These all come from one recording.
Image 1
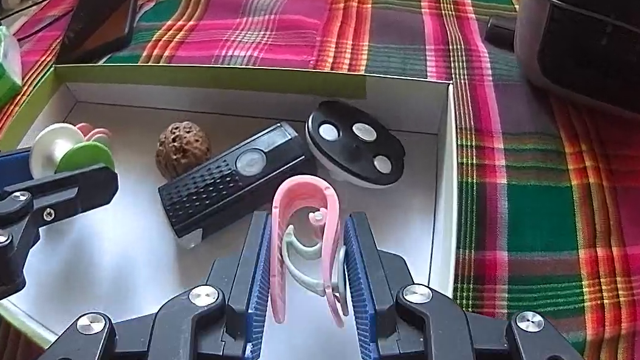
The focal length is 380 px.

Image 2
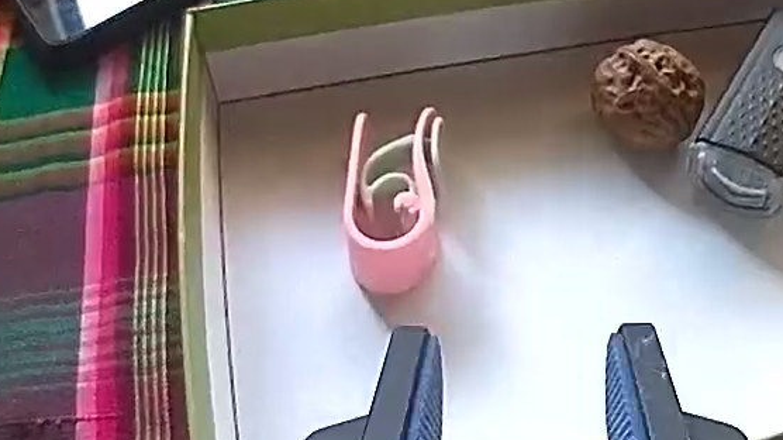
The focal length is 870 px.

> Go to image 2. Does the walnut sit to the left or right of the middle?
right
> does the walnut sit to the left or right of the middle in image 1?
left
